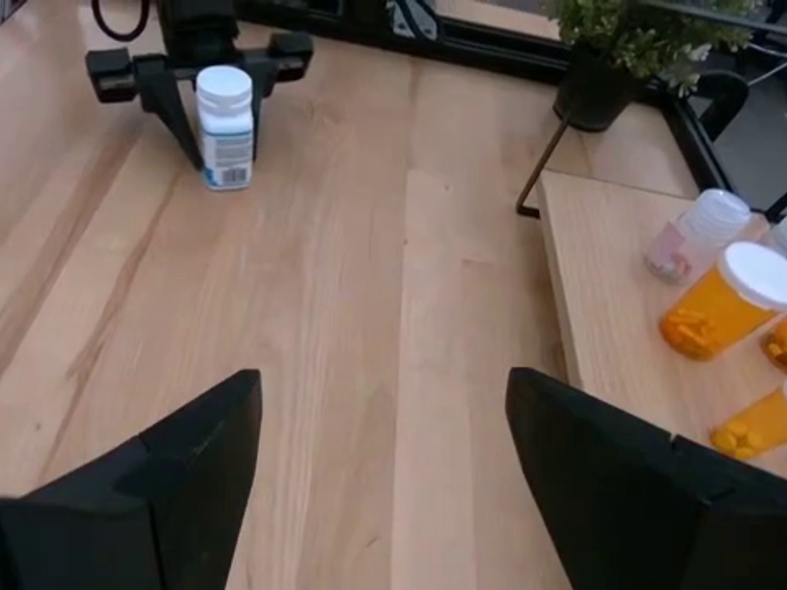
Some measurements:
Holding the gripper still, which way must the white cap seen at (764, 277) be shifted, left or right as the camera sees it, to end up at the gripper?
left
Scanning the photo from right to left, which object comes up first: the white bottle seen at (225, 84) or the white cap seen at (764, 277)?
the white cap
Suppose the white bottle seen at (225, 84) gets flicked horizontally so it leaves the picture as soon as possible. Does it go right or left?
left
